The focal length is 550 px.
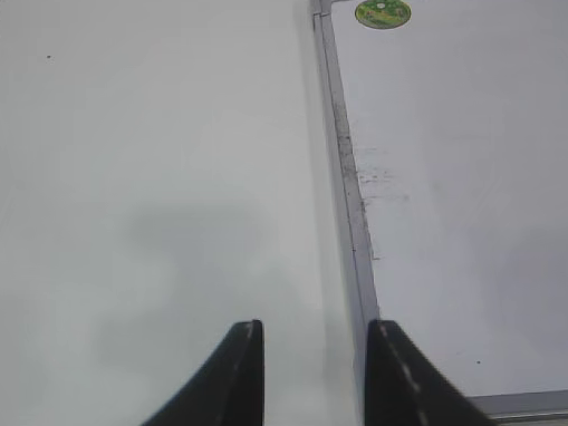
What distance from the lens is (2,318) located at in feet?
1.186

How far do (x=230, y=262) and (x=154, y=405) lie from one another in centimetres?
10.2

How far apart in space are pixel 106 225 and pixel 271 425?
0.191 metres

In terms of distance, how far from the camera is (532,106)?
17.39 inches

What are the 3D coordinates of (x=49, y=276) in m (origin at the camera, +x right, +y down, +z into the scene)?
(-0.158, 0.043, 0.380)

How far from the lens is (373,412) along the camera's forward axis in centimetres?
10.7

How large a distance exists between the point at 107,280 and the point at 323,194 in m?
0.161

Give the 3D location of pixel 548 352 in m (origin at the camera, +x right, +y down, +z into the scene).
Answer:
(0.152, 0.081, 0.313)

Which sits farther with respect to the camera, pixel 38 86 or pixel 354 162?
pixel 38 86

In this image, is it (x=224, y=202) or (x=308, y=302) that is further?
(x=224, y=202)

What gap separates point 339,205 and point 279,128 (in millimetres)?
97

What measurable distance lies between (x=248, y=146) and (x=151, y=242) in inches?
4.41

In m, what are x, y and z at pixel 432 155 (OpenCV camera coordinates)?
(0.114, -0.044, 0.417)

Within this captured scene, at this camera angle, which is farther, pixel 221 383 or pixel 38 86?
pixel 38 86

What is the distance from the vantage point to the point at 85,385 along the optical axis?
32.8cm

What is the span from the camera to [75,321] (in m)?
0.356

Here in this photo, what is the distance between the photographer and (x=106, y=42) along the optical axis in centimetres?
55.1

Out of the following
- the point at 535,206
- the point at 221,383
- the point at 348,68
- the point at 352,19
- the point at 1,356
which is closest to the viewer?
the point at 221,383

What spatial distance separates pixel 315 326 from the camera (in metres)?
0.339

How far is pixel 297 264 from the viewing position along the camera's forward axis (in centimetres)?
36.8

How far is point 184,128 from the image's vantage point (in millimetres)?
464

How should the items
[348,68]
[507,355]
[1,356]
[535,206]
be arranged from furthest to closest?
[348,68]
[535,206]
[1,356]
[507,355]

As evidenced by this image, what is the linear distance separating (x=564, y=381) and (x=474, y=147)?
0.609ft
